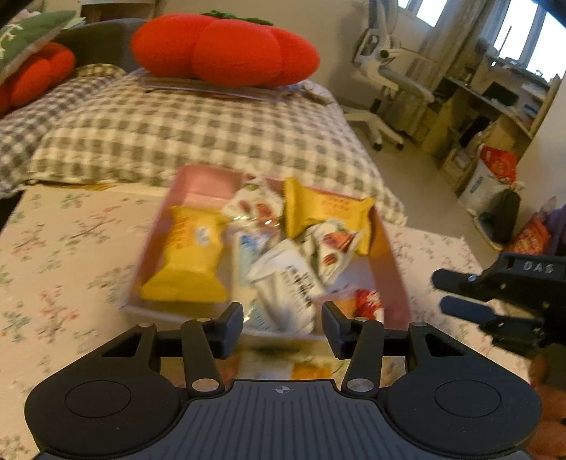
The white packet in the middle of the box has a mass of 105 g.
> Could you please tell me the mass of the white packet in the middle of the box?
105 g
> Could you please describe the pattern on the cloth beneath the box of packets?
It has a pattern of small flowers scattered over a pale background.
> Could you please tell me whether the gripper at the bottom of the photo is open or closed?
It is open.
> How far into the scene is the red packet located at (368, 301), counting from the camera?
0.230 metres
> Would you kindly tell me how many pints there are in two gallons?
16 pints
> I'd like to know how much farther the white office chair located at (389, 81) is than the pink box located at (389, 258) from where the camera is.
0.915 metres
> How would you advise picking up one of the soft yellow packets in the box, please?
Please grip it gently and lift it slowly so that the packaging isn't crushed or torn.
